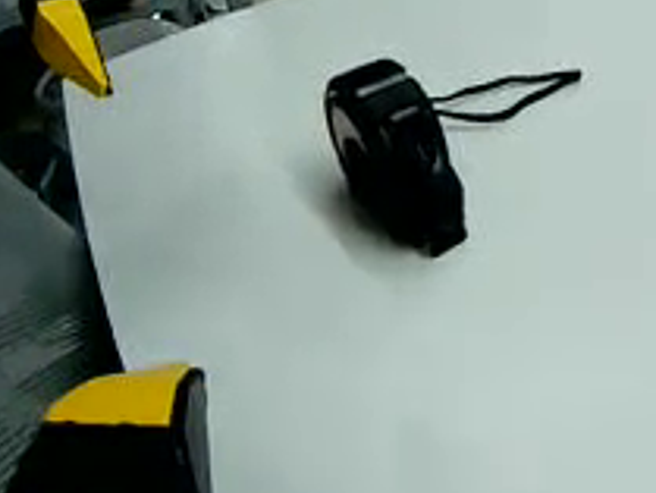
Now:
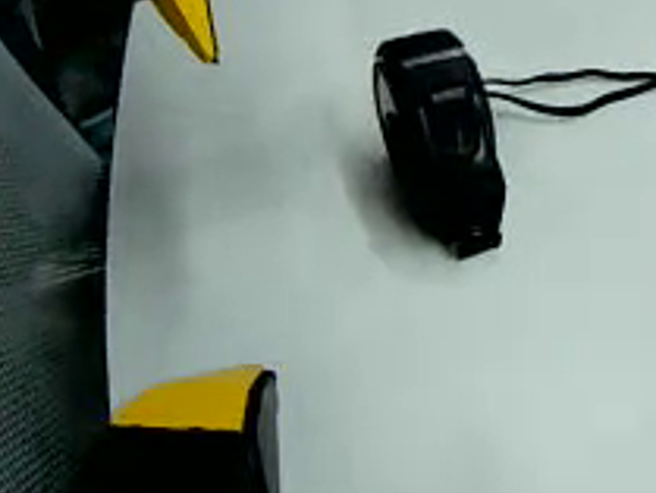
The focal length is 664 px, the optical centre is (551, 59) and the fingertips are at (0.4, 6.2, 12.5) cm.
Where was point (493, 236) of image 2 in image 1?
[460, 235]
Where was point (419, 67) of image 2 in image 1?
[372, 94]
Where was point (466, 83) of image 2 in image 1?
[416, 101]
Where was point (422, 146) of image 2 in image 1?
[386, 162]
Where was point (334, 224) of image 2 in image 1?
[309, 244]
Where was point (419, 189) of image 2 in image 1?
[384, 203]
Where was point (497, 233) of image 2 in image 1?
[463, 232]
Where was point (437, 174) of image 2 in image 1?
[402, 186]
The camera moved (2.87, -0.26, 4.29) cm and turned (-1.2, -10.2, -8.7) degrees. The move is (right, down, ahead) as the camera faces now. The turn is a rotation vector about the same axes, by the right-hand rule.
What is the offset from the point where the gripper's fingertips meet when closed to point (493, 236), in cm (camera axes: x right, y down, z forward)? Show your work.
Match in image 1: (460, 235)
Lens distortion: small
With the camera's turn undone = (460, 235) rotated by (1.2, 10.2, 8.7) degrees = (554, 212)
Shift in x = 554 - 493 = 61 px
Pixels from centre = 554 - 551 = 3 px
Depth = (focal length * move right - pixels from centre * move ahead) / shift = (664 * 2.87 - 3 * 4.29) / 61 = (1905.68 - 12.87) / 61 = 1892.81 / 61 = 31.0 cm
Right of the camera ~ -2.8 cm
Down from the camera ~ 8.5 cm
Offset = (right, down, depth) - fingertips = (-2.8, 8.5, 31.0) - (0.4, 6.2, 12.5) = (-3.2, 2.3, 18.5) cm
Between the fingers? no
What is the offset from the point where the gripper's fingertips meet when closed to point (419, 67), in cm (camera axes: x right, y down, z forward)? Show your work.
Match in image 1: (372, 94)
Lens distortion: small
With the camera's turn undone = (372, 94) rotated by (1.2, 10.2, 8.7) degrees = (492, 61)
Shift in x = 492 - 419 = 73 px
Pixels from centre = 492 - 551 = -59 px
Depth = (focal length * move right - pixels from centre * move ahead) / shift = (664 * 2.87 - (-59) * 4.29) / 73 = (1905.68 - (-253.11)) / 73 = 2158.79 / 73 = 29.6 cm
Right of the camera = (x - centre x) * depth / focal length = (419 - 551) * 29.6 / 664 = -5.9 cm
Down from the camera = (y - centre y) * depth / focal length = (67 - 59) * 29.6 / 664 = 0.4 cm
Offset = (right, down, depth) - fingertips = (-5.9, 0.4, 29.6) - (0.4, 6.2, 12.5) = (-6.3, -5.8, 17.1) cm
Between the fingers? no
